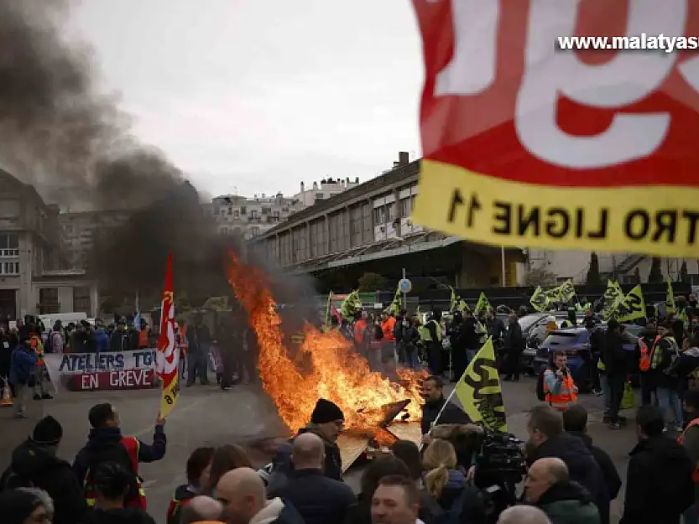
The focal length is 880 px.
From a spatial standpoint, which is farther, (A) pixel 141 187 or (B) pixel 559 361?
(A) pixel 141 187

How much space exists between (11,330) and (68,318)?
19827 mm

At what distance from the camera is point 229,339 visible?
2248 centimetres

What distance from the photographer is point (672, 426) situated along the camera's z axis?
13.2 metres

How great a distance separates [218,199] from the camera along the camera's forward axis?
2606 cm

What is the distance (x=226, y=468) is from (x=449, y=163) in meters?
2.47

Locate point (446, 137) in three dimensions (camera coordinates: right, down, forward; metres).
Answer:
(0.36, -0.46, 3.24)

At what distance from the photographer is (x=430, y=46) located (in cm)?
335

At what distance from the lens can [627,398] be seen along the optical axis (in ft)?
52.1

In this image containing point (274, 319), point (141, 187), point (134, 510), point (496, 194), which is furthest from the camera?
point (141, 187)

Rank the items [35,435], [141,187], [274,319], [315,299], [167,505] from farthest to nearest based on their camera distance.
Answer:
[315,299] > [141,187] > [274,319] > [167,505] > [35,435]

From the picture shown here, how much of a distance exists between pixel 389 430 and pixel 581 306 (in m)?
20.1

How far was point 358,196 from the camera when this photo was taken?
6431cm

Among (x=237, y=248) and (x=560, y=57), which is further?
(x=237, y=248)

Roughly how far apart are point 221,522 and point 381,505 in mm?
722

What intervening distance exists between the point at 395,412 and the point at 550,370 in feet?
7.15

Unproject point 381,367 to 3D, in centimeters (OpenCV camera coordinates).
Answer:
(70, 230, 1921)

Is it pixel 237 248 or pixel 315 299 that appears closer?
pixel 237 248

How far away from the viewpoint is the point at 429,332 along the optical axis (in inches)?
914

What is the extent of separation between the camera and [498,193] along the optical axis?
10.1 ft

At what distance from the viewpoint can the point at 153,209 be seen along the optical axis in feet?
76.7

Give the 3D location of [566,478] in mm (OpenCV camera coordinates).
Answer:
(1097, 1093, 4434)

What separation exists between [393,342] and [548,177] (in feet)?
70.4
